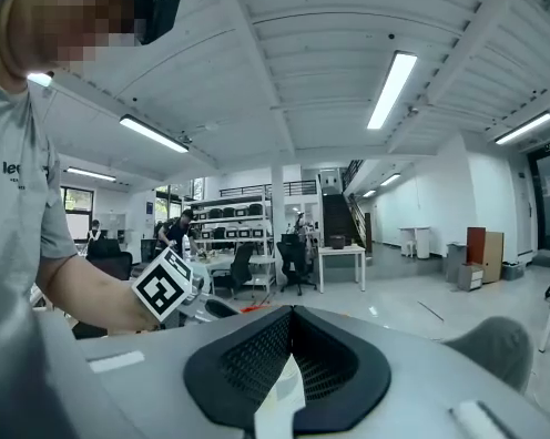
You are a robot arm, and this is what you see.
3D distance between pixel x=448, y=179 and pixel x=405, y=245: 202 centimeters
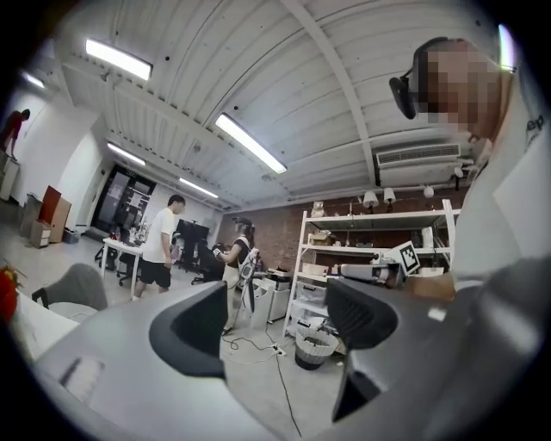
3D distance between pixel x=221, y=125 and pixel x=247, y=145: 42 centimeters
